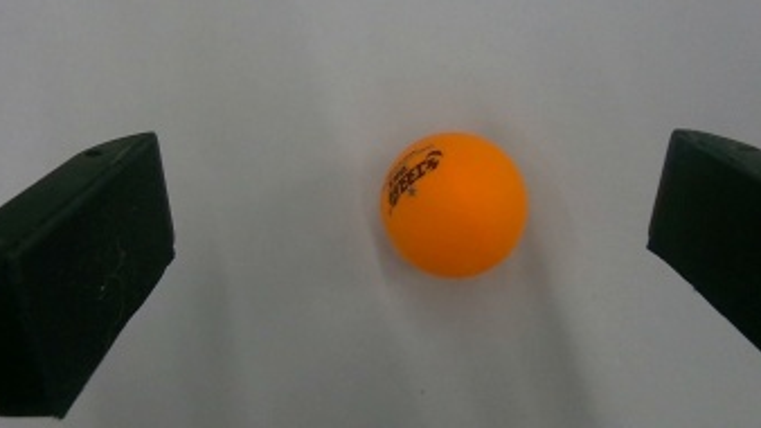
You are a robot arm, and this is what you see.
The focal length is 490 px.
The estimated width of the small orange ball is 38 millimetres.
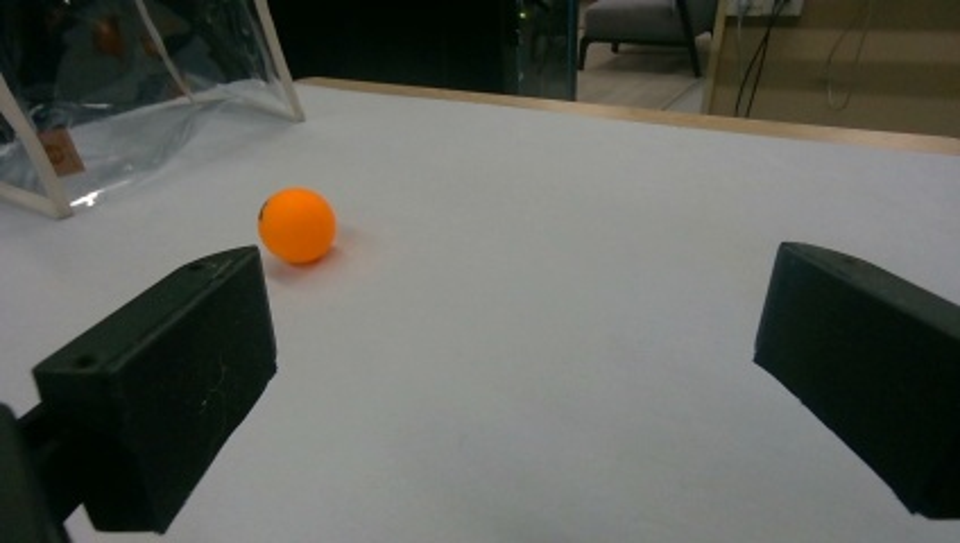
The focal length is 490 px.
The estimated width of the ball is 38 millimetres.
